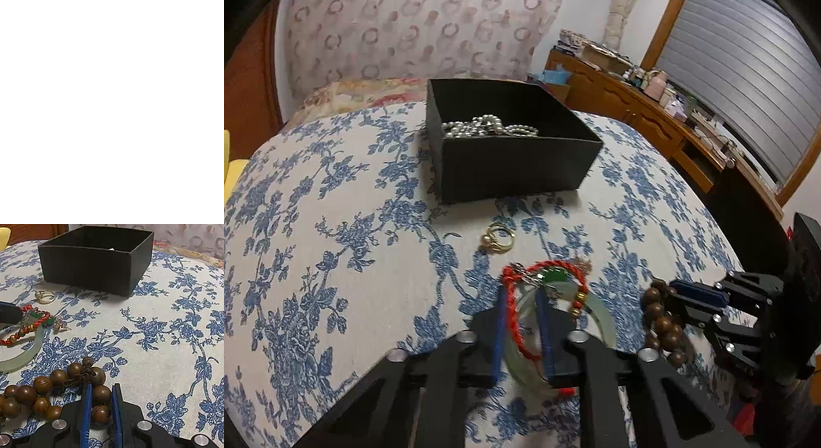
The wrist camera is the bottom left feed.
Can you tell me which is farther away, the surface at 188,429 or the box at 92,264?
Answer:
The box at 92,264
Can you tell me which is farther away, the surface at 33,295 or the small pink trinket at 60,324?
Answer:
The surface at 33,295
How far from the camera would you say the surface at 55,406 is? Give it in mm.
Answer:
~111 mm
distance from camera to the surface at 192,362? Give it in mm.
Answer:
~150 mm
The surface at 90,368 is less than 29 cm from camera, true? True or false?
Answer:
True
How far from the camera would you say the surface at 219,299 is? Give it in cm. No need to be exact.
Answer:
~23 cm
